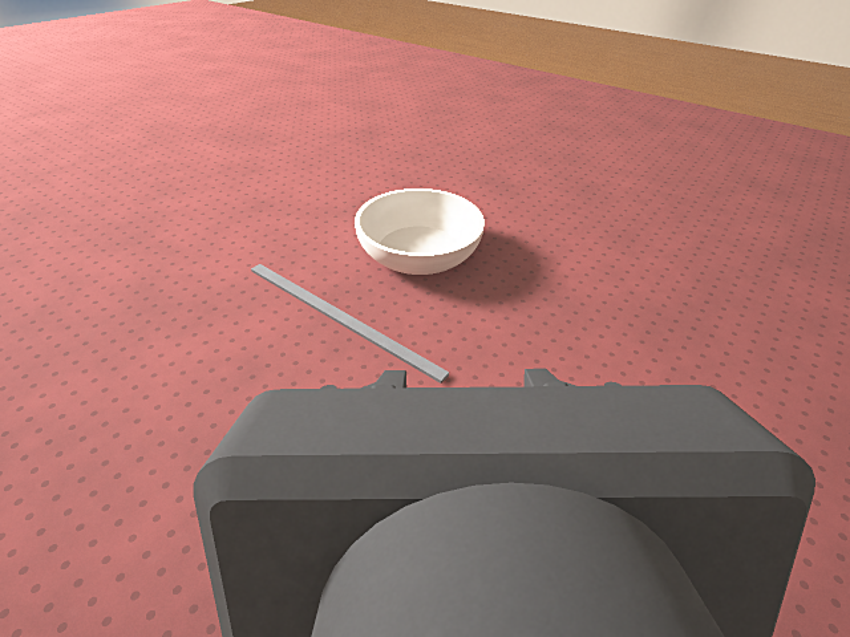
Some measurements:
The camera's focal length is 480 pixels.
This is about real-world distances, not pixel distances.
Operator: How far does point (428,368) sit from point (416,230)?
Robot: 0.182m
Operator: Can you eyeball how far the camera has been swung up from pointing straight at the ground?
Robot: 48°
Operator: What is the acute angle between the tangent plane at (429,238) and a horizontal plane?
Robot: 0°
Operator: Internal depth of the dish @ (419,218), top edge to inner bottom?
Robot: 0.031m
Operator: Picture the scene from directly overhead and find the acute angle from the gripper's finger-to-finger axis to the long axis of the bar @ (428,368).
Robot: 37°
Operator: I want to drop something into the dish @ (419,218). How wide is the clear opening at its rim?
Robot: 0.107m
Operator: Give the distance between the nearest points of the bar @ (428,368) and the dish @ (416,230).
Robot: 0.057m
